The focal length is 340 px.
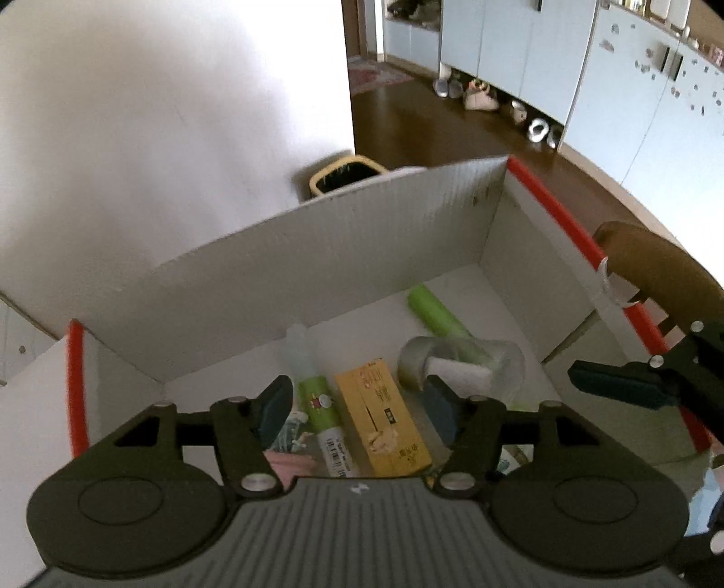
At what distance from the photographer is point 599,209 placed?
1321mm

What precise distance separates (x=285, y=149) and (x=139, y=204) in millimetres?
479

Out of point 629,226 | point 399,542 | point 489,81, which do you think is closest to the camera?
point 399,542

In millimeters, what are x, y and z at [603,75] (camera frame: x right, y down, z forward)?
(1149, -1061, 994)

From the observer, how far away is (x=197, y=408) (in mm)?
220

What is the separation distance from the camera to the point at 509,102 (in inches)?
65.23

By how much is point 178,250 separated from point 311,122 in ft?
1.964

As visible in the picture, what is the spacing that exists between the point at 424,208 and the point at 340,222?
0.175 feet

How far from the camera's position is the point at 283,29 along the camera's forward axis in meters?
0.656

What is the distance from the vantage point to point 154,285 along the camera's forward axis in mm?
153

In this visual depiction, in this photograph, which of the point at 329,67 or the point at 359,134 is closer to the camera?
the point at 329,67

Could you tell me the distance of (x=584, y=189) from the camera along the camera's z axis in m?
1.391

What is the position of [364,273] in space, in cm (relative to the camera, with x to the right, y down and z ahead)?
(0.4, -1.9, 22.2)

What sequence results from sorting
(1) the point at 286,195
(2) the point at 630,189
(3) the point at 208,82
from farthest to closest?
1. (2) the point at 630,189
2. (1) the point at 286,195
3. (3) the point at 208,82

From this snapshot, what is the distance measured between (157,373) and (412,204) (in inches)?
8.22

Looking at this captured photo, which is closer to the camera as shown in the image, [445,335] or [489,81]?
[445,335]

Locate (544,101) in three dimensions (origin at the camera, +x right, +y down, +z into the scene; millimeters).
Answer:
(1015, -1093, 1406)

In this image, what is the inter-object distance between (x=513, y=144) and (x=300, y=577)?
2.002m

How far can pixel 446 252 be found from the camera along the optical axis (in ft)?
0.784

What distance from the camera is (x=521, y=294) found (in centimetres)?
22.3

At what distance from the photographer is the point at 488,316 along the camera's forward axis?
24.5 centimetres

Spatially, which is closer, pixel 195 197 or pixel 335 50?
pixel 335 50

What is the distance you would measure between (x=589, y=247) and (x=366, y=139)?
5.640 feet
